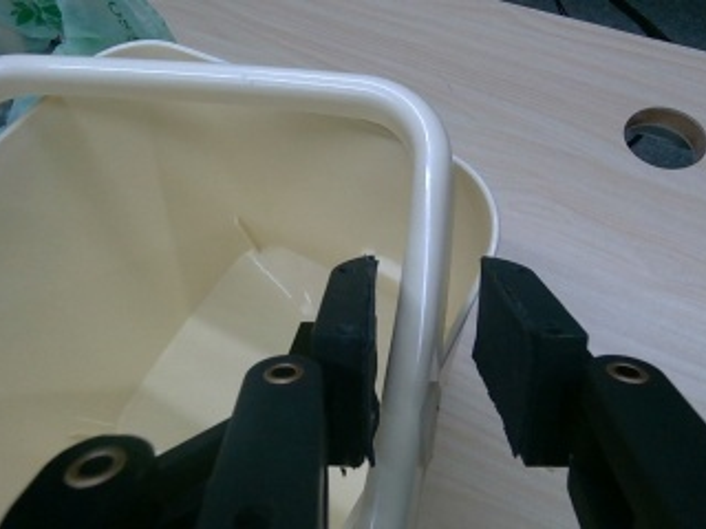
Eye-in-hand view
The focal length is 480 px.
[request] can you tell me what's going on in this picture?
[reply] a black gripper has its two jaws on either side of the raised handle of a cream plastic container, which sits on a light wood-look surface.
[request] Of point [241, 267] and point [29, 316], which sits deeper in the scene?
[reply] Comparing point [29, 316] and point [241, 267], the more distant object is point [241, 267].
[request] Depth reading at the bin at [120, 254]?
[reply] The distance between the lens and the bin at [120, 254] is 22.9 centimeters.
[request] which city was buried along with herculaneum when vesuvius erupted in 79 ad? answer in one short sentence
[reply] pompeii was buried along with herculaneum.
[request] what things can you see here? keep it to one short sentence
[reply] there's a cream container with a handle, a black gripper, a greenish plastic bag and a light wood-look surface with a round hole.
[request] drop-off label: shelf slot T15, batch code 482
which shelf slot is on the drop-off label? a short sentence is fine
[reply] the shelf slot on the label is T15.
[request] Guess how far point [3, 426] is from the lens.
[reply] In this image, the depth of point [3, 426] is roughly 20.1 centimeters.
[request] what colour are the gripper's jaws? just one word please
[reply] black
